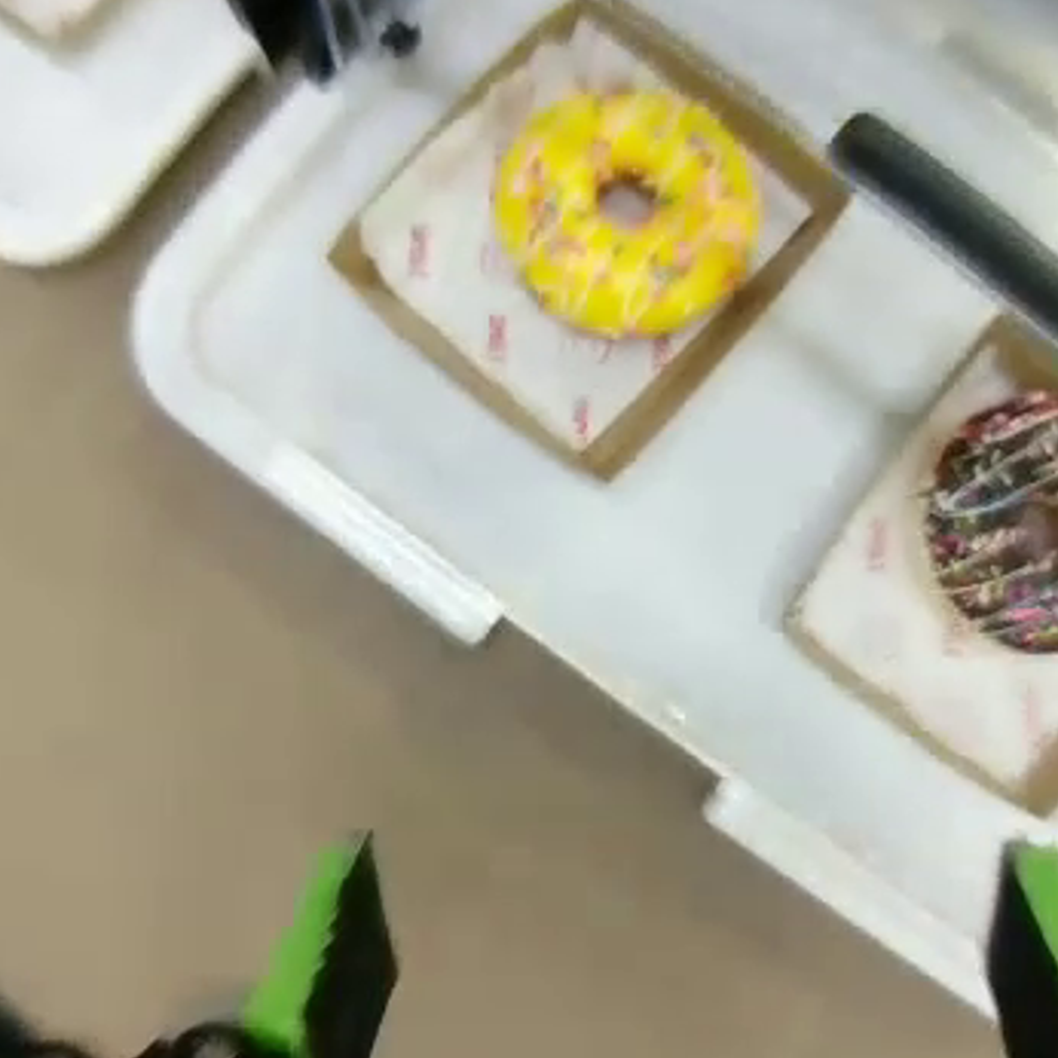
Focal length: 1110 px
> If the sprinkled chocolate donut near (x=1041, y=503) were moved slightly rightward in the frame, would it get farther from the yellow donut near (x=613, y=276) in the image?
yes
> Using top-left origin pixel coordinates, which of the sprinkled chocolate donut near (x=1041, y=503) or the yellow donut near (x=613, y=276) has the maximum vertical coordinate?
the sprinkled chocolate donut
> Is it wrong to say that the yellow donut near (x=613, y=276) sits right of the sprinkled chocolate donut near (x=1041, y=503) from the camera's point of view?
yes
